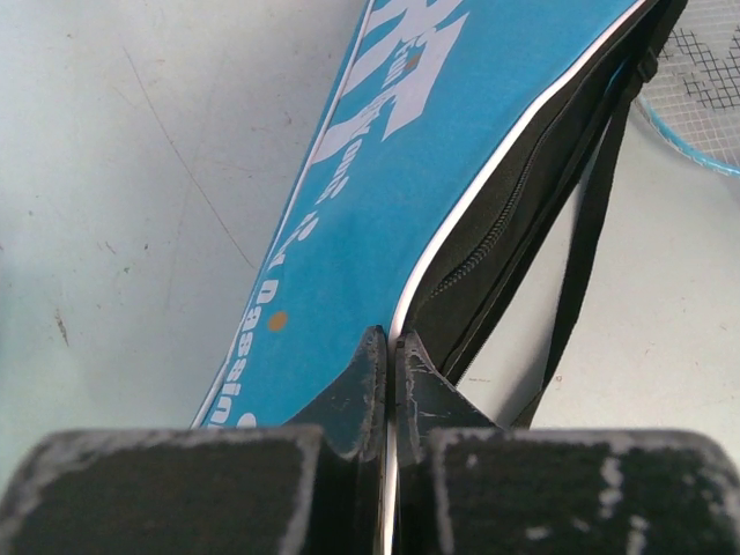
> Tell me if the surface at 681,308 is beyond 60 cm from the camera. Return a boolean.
False
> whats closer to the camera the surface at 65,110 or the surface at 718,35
The surface at 65,110.
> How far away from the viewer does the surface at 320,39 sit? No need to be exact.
Roughly 39 cm from the viewpoint.
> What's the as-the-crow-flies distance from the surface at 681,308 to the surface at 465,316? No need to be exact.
Estimated: 18 cm.
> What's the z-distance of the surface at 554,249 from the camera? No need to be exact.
It's roughly 36 cm from the lens.
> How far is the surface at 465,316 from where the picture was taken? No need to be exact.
The camera is 33 cm from the surface at 465,316.
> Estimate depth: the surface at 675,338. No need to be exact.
35 cm.
